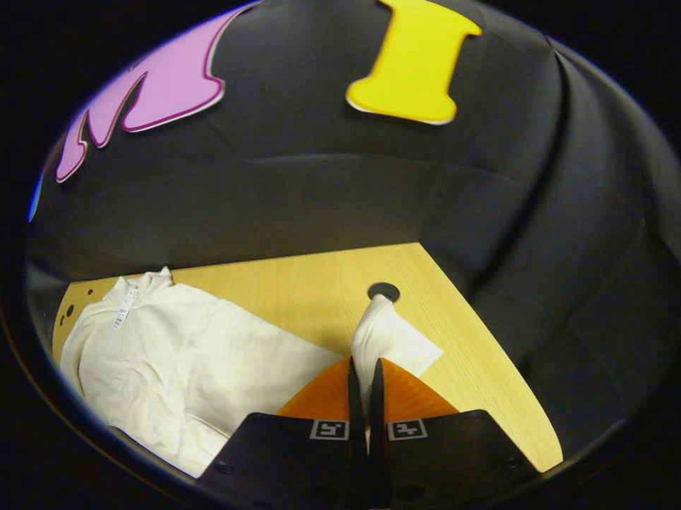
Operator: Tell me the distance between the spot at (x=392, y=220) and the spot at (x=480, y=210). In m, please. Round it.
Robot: ~0.20 metres
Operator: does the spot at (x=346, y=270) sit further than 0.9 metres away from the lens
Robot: Nope
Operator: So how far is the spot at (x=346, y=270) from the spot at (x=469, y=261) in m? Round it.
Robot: ~0.32 metres
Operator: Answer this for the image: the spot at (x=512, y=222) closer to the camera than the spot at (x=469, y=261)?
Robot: Yep
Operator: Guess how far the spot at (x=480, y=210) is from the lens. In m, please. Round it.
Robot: ~0.42 metres
